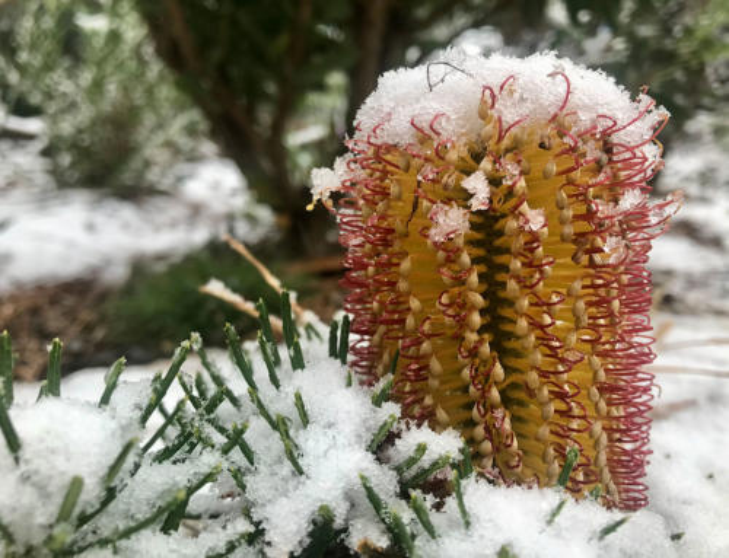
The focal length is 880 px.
What's the end-to-end length of the green needle-like leaf at (165, 380)? No need to be exact.
2 centimetres
The green needle-like leaf at (165, 380) vs the brown twig at (263, 273), which is nearer the lens?
the green needle-like leaf
Could you tell me whether the banksia flower spike at (509, 262) would fit into a gap 11 centimetres wide? (Y/N)
Y
So how far is the green needle-like leaf at (165, 380) from the brown twig at (263, 273)? No need to be exact.
8 centimetres
